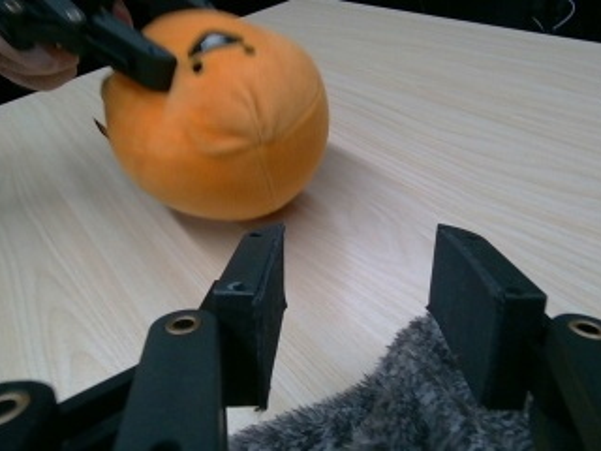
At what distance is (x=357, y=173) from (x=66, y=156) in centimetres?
27.9

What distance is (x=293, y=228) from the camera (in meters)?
0.267

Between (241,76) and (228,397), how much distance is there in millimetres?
164

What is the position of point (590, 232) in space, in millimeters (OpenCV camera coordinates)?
(165, 4, 224)

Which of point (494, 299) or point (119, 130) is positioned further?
point (119, 130)

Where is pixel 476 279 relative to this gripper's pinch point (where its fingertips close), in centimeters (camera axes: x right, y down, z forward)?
(2.0, 0.4, -3.5)

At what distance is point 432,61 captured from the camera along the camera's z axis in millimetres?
434

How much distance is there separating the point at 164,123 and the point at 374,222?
13.6cm

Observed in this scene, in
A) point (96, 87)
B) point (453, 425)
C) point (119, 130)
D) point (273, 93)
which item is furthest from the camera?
point (96, 87)

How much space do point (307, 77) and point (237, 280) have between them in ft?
0.564

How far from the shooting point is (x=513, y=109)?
332 mm

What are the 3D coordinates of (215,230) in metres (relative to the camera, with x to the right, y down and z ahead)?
(-0.057, 0.003, 0.279)

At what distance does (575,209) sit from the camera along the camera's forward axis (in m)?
0.238

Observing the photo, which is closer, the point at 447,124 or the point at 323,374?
the point at 323,374

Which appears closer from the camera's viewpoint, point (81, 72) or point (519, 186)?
point (519, 186)

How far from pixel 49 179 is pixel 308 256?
0.860ft

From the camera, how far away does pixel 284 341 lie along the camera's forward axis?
205 millimetres

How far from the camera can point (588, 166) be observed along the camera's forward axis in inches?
10.43

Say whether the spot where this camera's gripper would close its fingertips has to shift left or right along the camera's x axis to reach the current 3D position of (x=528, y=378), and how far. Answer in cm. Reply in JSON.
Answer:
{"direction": "right", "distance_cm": 2.6}

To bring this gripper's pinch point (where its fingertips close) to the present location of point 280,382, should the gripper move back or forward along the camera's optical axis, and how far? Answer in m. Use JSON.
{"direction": "forward", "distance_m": 0.077}

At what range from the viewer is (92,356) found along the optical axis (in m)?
0.218

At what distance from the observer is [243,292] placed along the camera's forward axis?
2.83 inches

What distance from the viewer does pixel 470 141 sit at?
30.8 cm

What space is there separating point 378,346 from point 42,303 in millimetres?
202

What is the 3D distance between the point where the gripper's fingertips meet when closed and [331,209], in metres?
0.164

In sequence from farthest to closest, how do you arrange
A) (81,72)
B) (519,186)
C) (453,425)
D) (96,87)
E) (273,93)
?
(81,72)
(96,87)
(519,186)
(273,93)
(453,425)

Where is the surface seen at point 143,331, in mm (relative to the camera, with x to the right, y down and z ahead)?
(-85, 58, 225)
